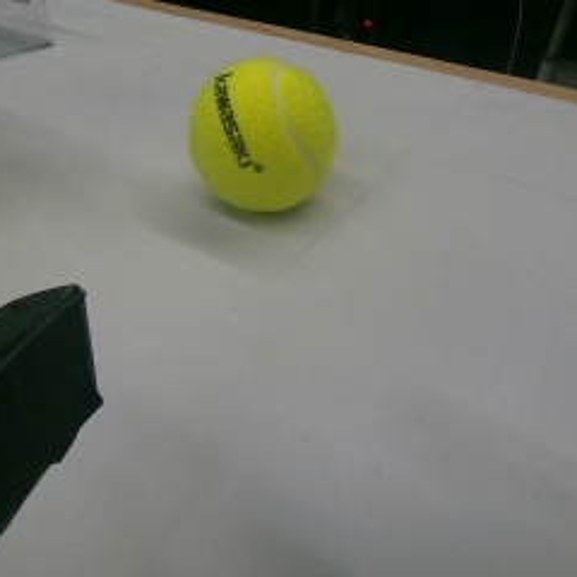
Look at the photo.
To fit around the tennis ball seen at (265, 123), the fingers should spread 5.9 centimeters.
